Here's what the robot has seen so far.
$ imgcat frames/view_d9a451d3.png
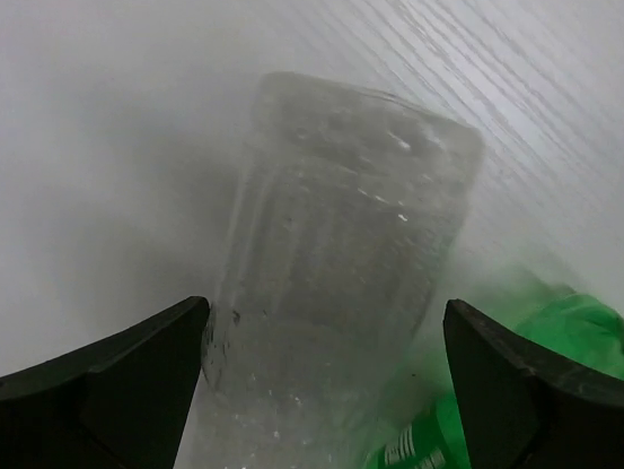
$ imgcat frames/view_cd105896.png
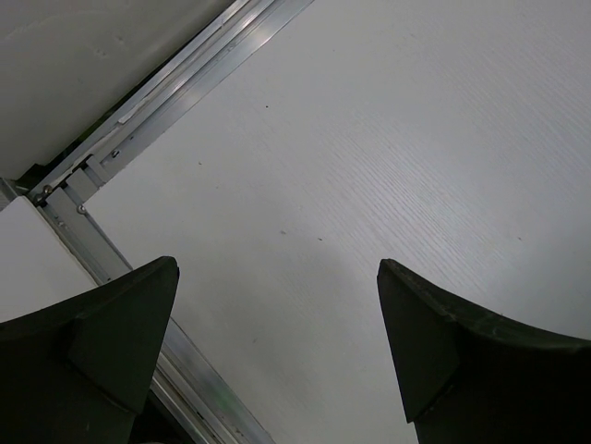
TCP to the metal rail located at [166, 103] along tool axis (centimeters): 25.7
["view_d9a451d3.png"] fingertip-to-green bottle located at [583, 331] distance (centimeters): 8.5
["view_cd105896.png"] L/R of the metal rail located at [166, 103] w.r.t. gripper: left
